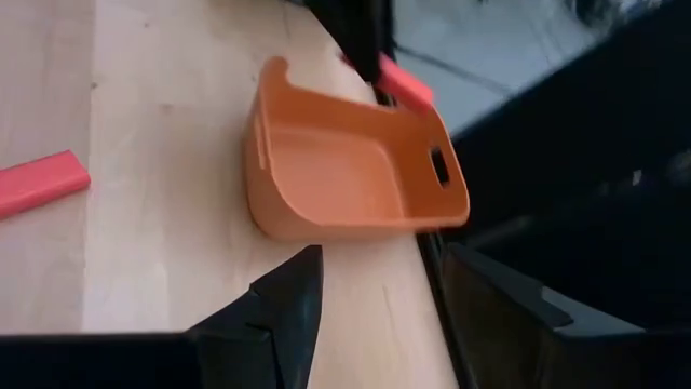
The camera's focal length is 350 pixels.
(1) Looking from the camera, how much further away is the surface at <537, 53> than the surface at <408, 25>, in m? Answer in a sentence.
Solution: Along the optical axis, the surface at <537, 53> is offset behind the surface at <408, 25> by 1.40 m.
(2) If you stretched a string from the surface at <354, 112> straight to the surface at <537, 53>, how long would it be, in m? Answer in a sentence.
Solution: Taking depth into account, the surface at <354, 112> and the surface at <537, 53> are 4.34 m apart.
(3) Check whether the distance from the camera to the surface at <56, 108> exceeds 0.17 m. (yes/no)
Solution: yes
(4) I want to know how far the surface at <455, 71> is from the camera. Give it in m. Answer in a sentence.
Solution: The distance between the lens and the surface at <455, 71> is 2.55 m.
(5) Please report the distance between the lens and the surface at <523, 132>. Give it in m. Tell me briefly.
Solution: The surface at <523, 132> is at a depth of 1.33 m.
(6) which one is more distant the surface at <354, 112> or the surface at <35, 159>
Answer in a sentence.
Solution: Comparing the surface at <354, 112> with the surface at <35, 159>, the object at greater depth is the surface at <354, 112>.
